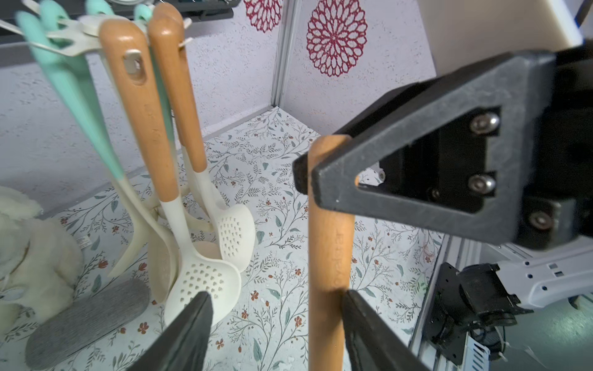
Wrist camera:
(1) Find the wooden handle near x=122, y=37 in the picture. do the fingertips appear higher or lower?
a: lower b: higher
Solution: a
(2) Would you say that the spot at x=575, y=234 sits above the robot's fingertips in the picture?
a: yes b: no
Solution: a
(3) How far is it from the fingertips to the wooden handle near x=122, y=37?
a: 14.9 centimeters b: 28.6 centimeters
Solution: a
